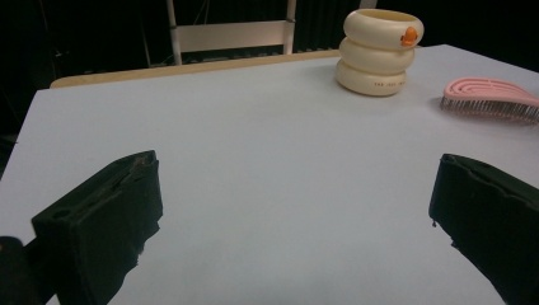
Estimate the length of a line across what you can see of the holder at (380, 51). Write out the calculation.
Real span: about 9.7 cm
Opposite edges: (339, 45), (412, 59)
Span in the image = sqrt((412 - 339)^2 + (59 - 45)^2) = 74 px
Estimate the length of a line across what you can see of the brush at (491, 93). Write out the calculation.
Real span: about 5.3 cm
Opposite edges: (488, 116), (493, 78)
Span in the image = sqrt((493 - 488)^2 + (116 - 78)^2) = 38 px
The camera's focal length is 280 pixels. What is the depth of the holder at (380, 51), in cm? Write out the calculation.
Distance from the camera = focal length * real span / span in the image = 280 * 9.7 / 74 = 36.7 cm
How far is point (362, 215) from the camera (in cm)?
21.6
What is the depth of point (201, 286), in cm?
16.4
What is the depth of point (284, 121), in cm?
32.4
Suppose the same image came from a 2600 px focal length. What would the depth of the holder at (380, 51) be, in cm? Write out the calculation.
Distance from the camera = focal length * real span / span in the image = 2600 * 9.7 / 74 = 340.8 cm
